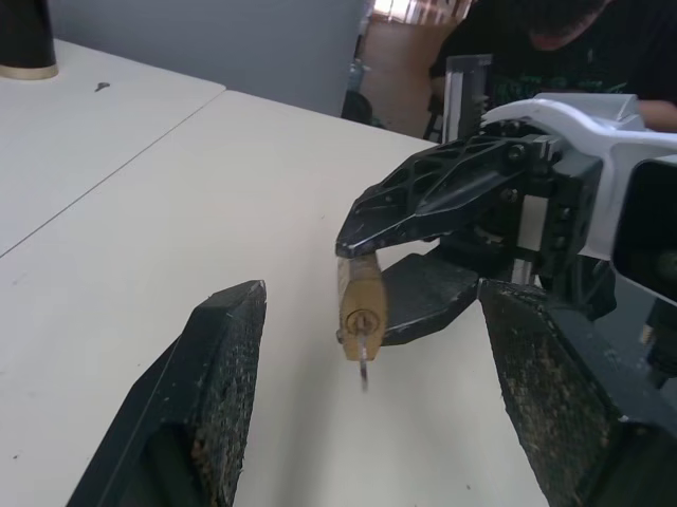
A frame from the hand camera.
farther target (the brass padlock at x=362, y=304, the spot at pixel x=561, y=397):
brass padlock at x=362, y=304
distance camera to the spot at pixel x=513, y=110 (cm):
15.8
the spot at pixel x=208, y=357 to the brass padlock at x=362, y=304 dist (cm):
5.0
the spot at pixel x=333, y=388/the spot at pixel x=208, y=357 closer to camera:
spot at pixel x=208, y=357
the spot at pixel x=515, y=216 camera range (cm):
14.0
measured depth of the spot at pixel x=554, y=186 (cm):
12.9
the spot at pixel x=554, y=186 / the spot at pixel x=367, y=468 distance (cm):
15.6
